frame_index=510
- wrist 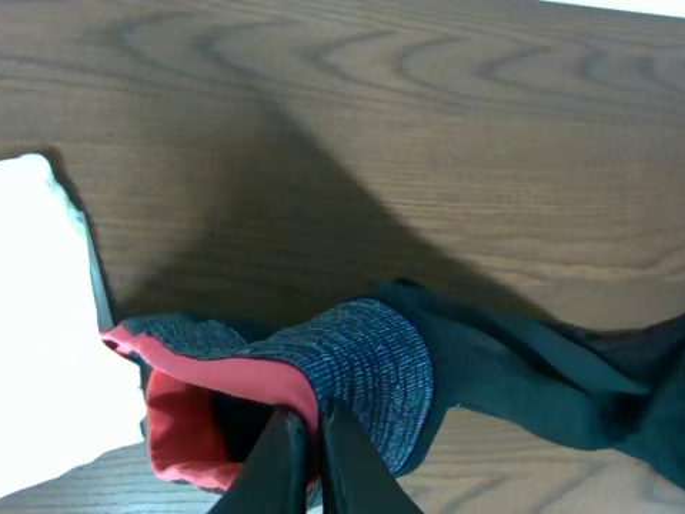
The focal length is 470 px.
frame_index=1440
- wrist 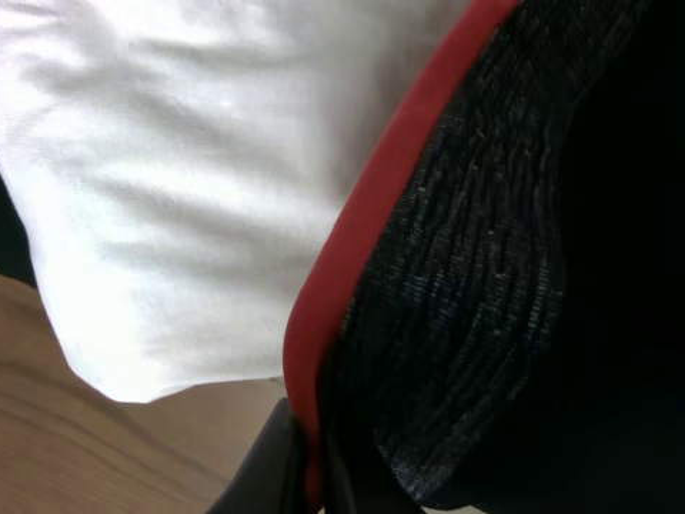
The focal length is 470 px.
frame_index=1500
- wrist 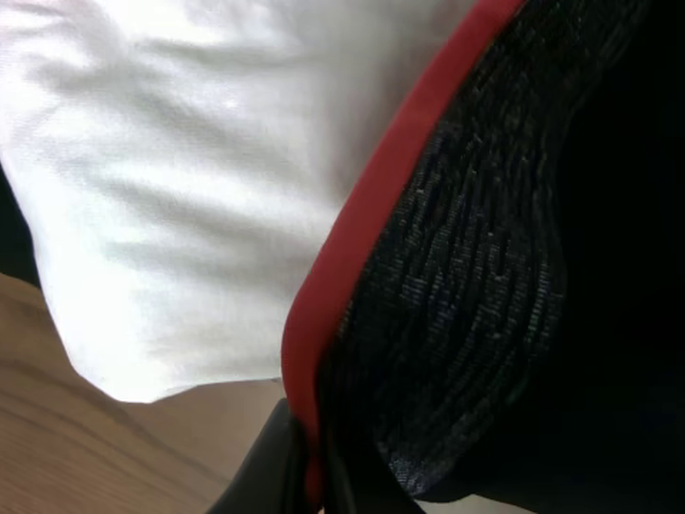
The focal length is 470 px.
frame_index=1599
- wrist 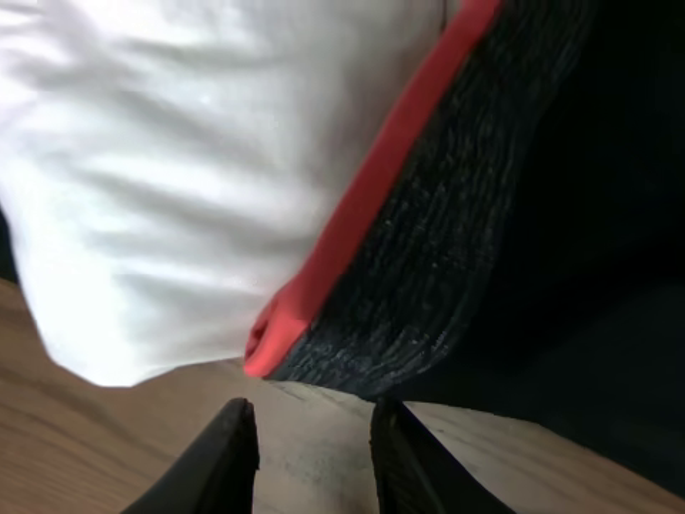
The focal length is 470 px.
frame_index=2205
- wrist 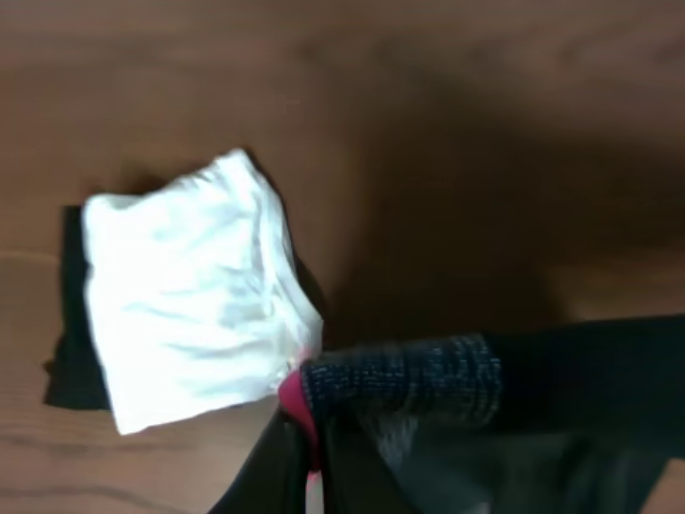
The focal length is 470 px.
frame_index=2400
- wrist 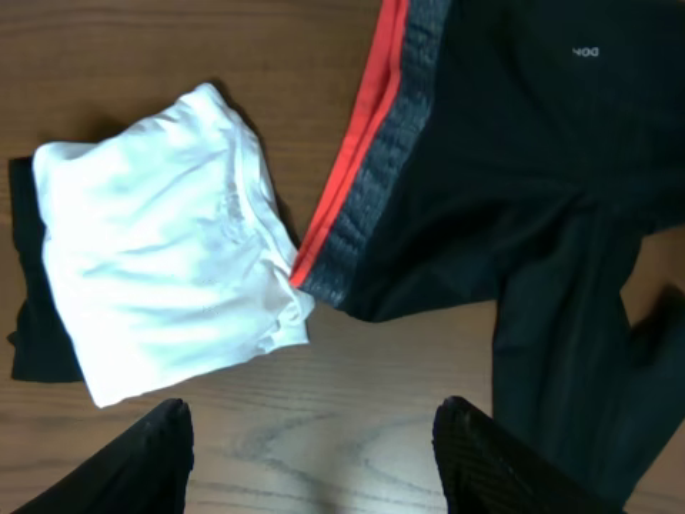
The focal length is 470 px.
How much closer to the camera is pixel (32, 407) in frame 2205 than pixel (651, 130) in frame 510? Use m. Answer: 0.121 m
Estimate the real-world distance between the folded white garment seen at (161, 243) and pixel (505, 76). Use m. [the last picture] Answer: 0.344 m
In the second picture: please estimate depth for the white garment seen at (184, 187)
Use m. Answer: 0.133 m
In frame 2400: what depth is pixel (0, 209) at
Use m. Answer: 0.440 m
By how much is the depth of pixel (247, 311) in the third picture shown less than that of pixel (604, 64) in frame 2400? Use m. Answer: 0.293 m
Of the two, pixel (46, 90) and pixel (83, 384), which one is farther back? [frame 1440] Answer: pixel (83, 384)
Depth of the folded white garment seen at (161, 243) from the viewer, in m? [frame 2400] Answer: 0.363 m
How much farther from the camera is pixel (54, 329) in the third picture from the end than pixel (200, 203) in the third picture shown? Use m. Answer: 0.025 m
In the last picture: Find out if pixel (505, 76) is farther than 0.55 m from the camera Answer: no
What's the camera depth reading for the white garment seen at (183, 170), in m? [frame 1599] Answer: 0.141 m
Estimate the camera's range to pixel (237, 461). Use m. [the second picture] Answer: 0.255 m
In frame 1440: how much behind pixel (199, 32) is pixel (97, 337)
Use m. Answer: 0.021 m
